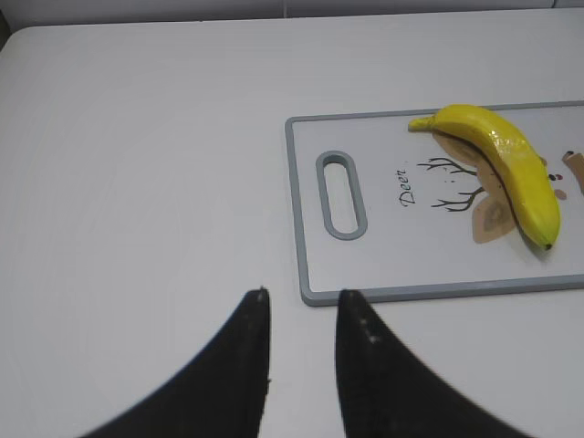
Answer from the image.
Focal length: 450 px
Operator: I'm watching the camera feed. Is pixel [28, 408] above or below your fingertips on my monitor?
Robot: Pixel [28, 408] appears below the fingertips in the shot.
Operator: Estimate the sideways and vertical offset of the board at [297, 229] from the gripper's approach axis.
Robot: Go 0.2cm left and 9.4cm down.
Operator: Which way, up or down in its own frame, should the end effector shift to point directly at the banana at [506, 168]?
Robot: Go down.
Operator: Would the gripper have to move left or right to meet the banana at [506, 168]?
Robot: It's right for the banana at [506, 168].
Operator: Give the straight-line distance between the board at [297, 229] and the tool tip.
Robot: 29.5cm.
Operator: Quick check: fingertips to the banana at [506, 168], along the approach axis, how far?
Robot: Around 31.1cm forward.
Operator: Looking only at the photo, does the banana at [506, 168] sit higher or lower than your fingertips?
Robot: In the photo, the banana at [506, 168] appears higher than the fingertips.
